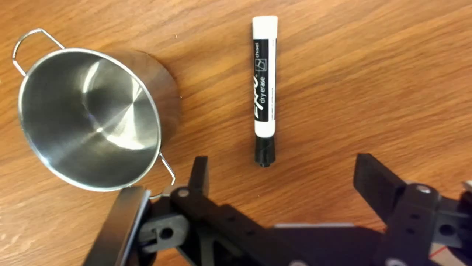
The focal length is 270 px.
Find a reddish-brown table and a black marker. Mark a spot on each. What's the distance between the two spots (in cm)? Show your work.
Reddish-brown table: pixel (332, 92), depth ≈ 23.3 cm
Black marker: pixel (264, 81), depth ≈ 22.1 cm
Difference across the image ≈ 6.0 cm
Depth difference = 23.3 - 22.1 = 1.2 cm
Straight-line distance = √(difference across the image² + depth difference²) = √(6.0² + 1.2²) = 6.1 cm
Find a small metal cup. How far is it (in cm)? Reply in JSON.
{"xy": [92, 122], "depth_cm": 24.7}
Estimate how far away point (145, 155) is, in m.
0.23
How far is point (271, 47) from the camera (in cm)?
21.2
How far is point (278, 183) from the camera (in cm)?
26.4
